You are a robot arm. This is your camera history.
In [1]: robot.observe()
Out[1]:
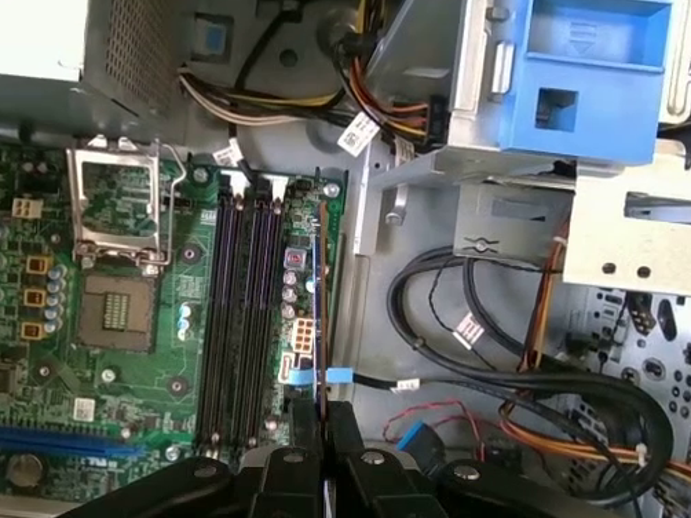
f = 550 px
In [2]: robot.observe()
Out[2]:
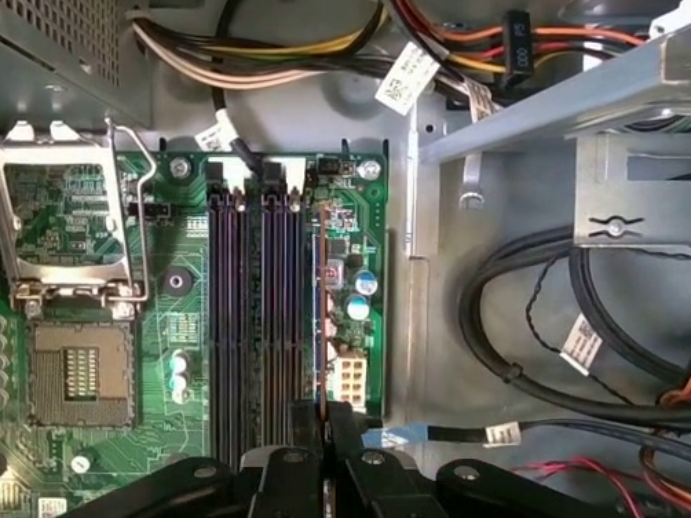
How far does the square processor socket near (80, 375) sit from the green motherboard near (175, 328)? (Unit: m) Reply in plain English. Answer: The square processor socket near (80, 375) lies at a distance from the green motherboard near (175, 328) of about 0.042 m.
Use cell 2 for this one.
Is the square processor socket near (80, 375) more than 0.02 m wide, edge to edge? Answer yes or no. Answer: Yes.
